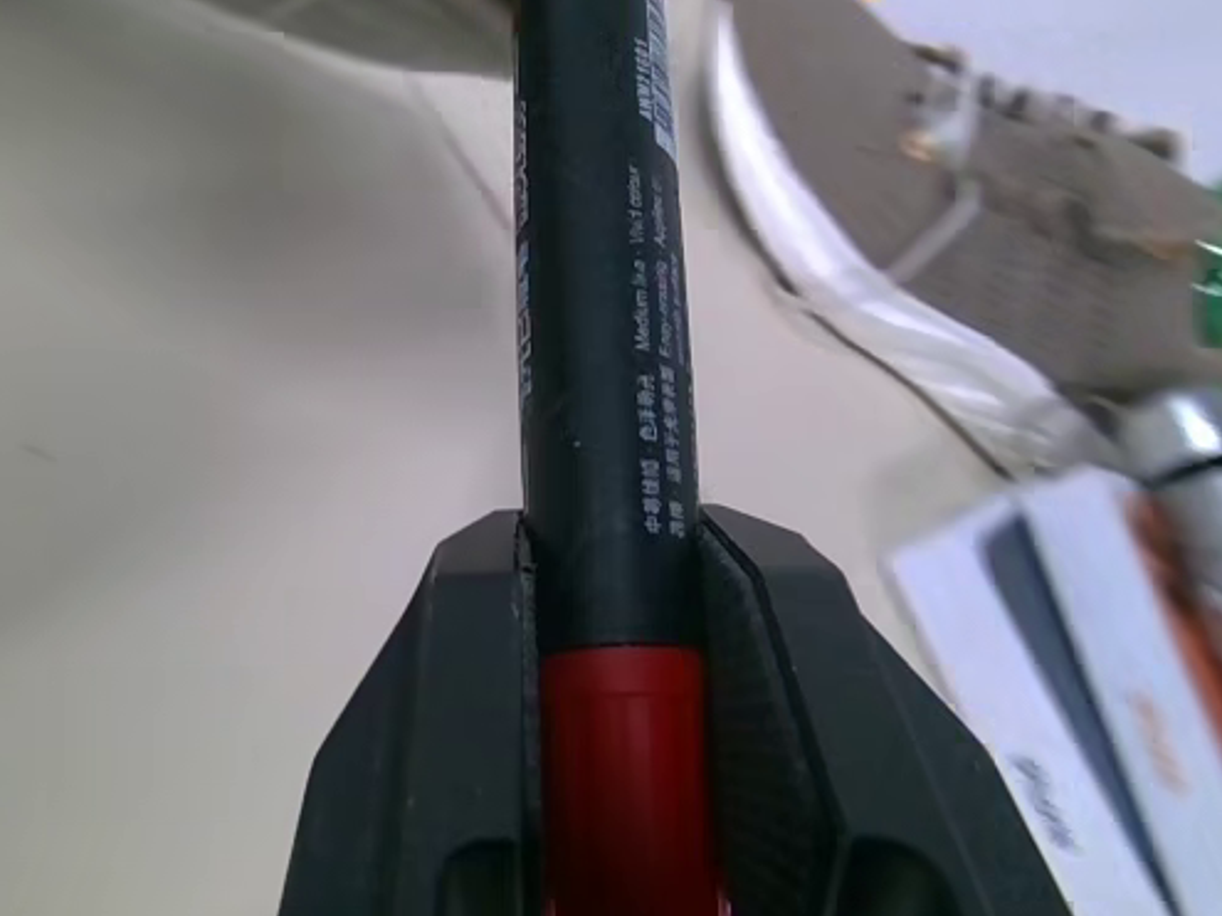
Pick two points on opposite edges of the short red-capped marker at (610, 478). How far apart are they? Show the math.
Actual span ≈ 1.6 cm
Opposite edges: (526, 482), (694, 475)
Span in pixels = √((694 - 526)² + (482 - 475)²) = 168 px
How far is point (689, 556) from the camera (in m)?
0.089
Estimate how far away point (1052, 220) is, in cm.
32.4
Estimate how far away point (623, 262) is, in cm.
9.6
